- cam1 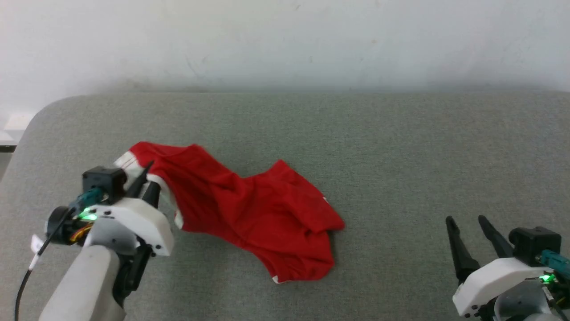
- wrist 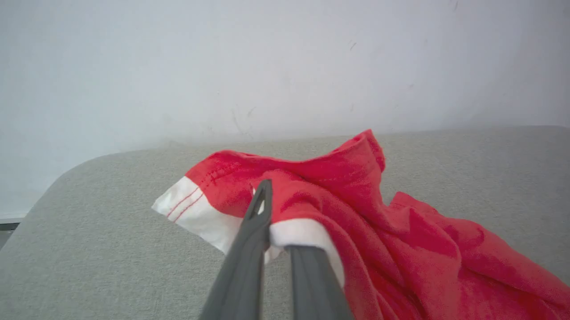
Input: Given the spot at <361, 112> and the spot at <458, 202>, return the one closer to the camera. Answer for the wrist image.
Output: Weighing the spot at <361, 112> against the spot at <458, 202> for camera distance, the nearer is the spot at <458, 202>.
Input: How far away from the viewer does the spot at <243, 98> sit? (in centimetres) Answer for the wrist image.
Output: The z-distance from the camera to the spot at <243, 98> is 46.2 cm.
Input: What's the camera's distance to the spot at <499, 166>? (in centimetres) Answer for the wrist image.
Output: The estimated depth of the spot at <499, 166> from the camera is 35.1 cm.
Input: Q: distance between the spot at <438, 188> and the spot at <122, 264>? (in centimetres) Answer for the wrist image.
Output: The actual distance between the spot at <438, 188> and the spot at <122, 264> is close to 39.8 cm.
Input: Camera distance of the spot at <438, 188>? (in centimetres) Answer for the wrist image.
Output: From where the picture was taken, the spot at <438, 188> is about 30.4 cm away.
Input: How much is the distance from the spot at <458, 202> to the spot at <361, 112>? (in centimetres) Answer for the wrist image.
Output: Measured point to point, the spot at <458, 202> and the spot at <361, 112> are 28.4 cm apart.
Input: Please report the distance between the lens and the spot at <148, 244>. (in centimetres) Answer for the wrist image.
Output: From the lens, the spot at <148, 244> is about 23.7 cm away.
